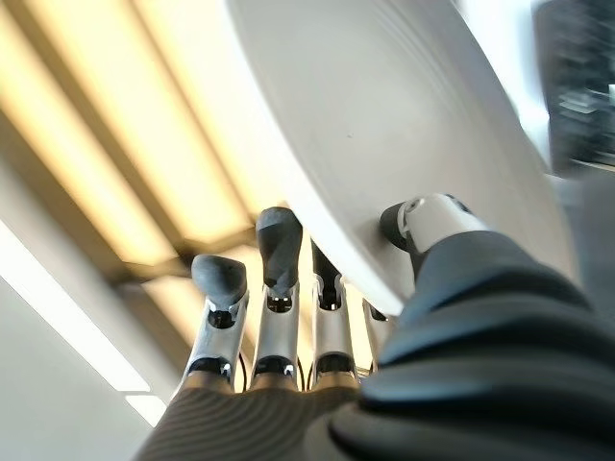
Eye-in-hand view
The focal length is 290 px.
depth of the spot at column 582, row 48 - 0.33 m
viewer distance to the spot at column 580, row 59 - 0.34 m
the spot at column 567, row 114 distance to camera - 0.39 m
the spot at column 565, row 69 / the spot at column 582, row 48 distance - 0.03 m
